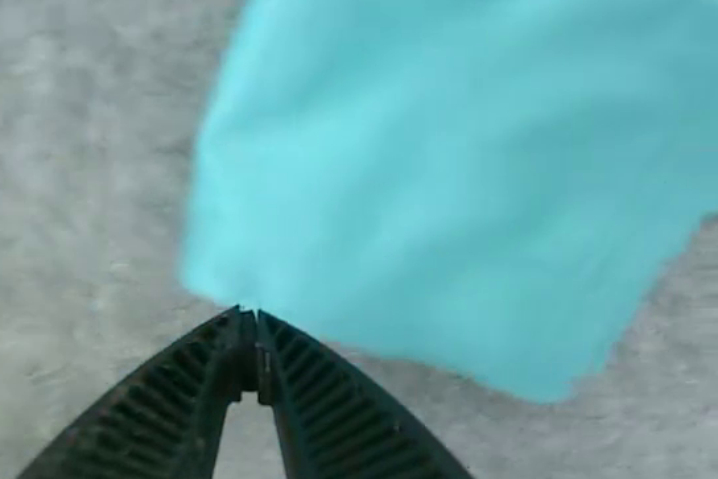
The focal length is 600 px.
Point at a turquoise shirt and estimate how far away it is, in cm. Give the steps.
Location: (444, 165)
Edge pixels: (221, 71), (706, 214)
Span in the image = sqrt((706 - 221)^2 + (214 - 71)^2) = 506 px
Actual span ≈ 17.3 cm
Distance = focal length * actual span / span in the image = 600 * 17.3 / 506 = 20.5 cm
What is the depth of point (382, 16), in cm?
18.4
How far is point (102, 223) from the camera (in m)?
0.222
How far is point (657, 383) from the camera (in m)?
0.266
